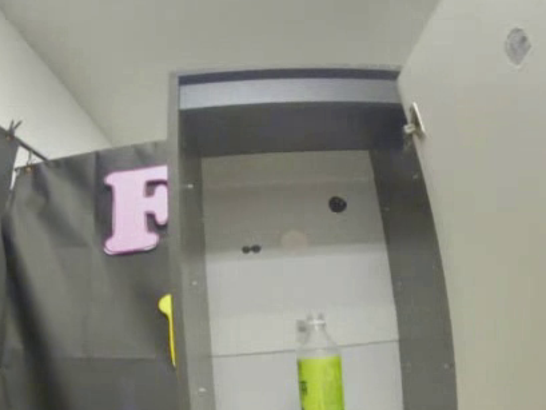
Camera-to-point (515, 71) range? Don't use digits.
Fourteen inches
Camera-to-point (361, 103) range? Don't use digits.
Twenty-seven inches
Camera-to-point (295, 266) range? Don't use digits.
Thirty-three inches
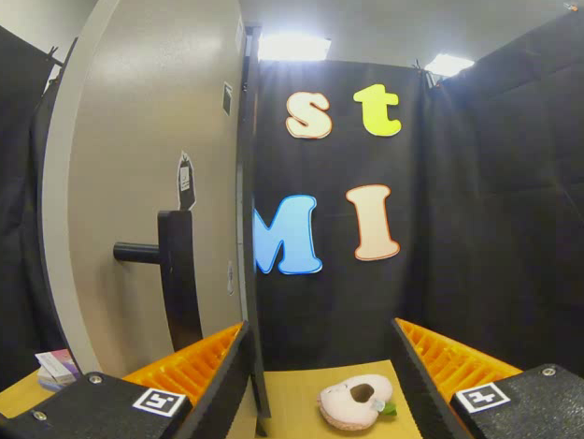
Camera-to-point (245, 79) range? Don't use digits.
Sixteen inches
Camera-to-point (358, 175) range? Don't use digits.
Thirty-nine inches
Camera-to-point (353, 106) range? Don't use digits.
Forty-one inches
